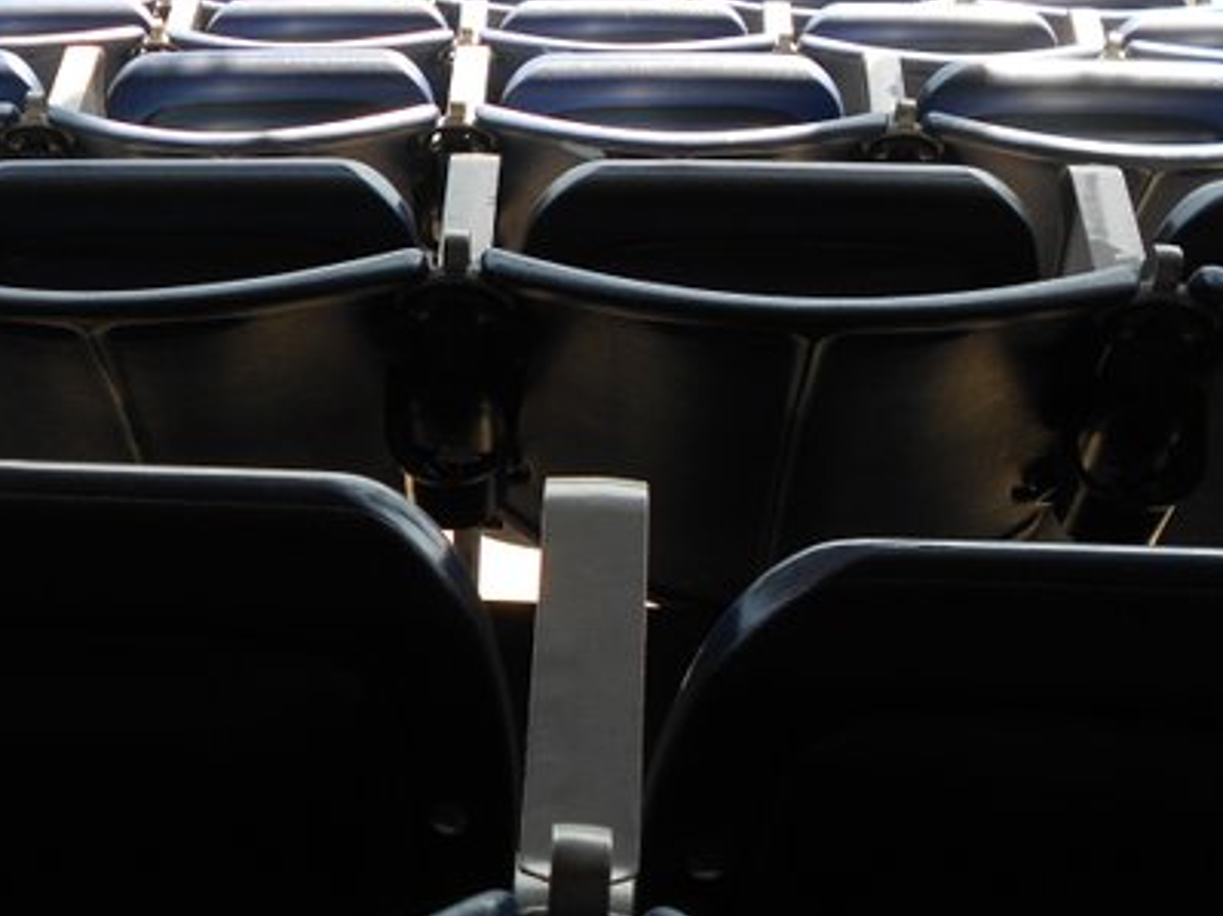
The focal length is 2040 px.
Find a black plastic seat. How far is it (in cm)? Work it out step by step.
Pixel: (804, 356)
Edges: (516, 344), (1098, 356)
Span in the image = √((1098 - 516)² + (356 - 344)²) = 582 px
Physical span ≈ 42.8 cm
Distance from the camera = focal length · physical span / span in the image = 2040 · 42.8 / 582 = 150.0 cm
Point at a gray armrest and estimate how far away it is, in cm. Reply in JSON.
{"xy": [583, 706], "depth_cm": 94.1}
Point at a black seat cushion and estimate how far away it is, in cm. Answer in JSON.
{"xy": [26, 742], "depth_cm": 95.2}
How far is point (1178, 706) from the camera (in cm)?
85.6
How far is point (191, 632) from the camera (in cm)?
92.2
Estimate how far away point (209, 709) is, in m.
0.941
